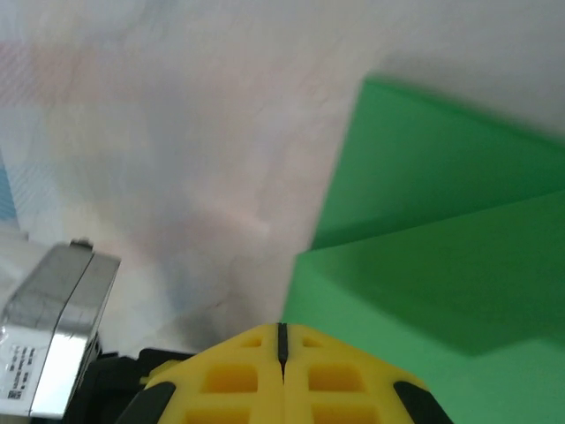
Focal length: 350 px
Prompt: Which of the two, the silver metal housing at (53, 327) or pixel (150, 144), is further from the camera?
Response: pixel (150, 144)

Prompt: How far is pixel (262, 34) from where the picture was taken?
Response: 0.122 meters

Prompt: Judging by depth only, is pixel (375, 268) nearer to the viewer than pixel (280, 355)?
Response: no

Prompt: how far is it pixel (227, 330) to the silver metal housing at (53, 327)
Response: 0.098 meters

